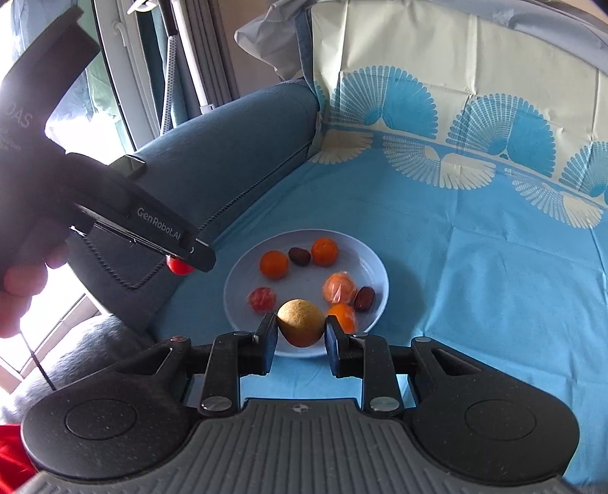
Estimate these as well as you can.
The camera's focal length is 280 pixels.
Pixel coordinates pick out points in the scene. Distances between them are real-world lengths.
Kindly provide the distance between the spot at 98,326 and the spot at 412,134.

Just about 699 millimetres.

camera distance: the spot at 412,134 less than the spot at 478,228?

Nope.

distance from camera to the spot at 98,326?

About 275 millimetres.

